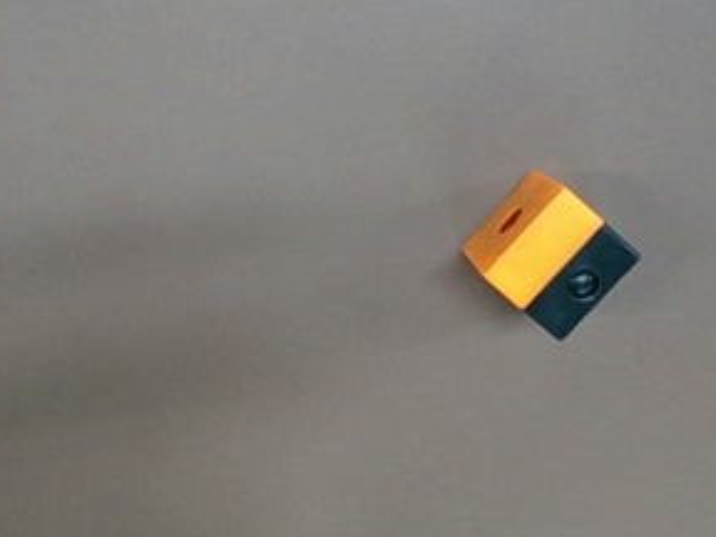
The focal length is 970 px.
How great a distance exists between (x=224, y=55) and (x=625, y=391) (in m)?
0.36

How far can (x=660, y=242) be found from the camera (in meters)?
0.66

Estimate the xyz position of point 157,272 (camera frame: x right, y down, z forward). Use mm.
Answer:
(-135, 2, 642)

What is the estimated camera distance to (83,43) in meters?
0.60

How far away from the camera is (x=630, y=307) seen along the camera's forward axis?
2.205ft

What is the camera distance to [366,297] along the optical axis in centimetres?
65.6

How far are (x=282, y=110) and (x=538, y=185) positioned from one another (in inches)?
6.71

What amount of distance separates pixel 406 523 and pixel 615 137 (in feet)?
1.00

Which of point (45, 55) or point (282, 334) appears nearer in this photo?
point (45, 55)

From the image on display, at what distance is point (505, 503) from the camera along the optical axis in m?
0.70

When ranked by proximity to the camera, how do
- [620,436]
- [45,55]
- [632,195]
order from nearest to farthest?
[45,55]
[632,195]
[620,436]

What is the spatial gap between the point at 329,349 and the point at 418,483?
11.9 cm

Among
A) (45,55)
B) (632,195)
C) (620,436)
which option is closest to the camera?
(45,55)

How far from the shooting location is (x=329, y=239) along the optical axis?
25.38 inches

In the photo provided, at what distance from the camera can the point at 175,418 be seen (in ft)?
2.19

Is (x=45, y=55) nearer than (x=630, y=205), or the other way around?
(x=45, y=55)

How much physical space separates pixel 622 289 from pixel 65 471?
40.6cm

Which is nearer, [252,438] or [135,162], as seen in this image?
[135,162]

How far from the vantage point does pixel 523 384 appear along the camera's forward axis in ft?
2.23

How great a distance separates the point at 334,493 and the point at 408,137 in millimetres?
256

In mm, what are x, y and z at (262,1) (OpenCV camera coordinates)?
(-61, -171, 604)

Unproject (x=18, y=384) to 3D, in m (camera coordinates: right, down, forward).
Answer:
(-0.234, 0.080, 0.653)

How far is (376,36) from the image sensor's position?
24.20 inches
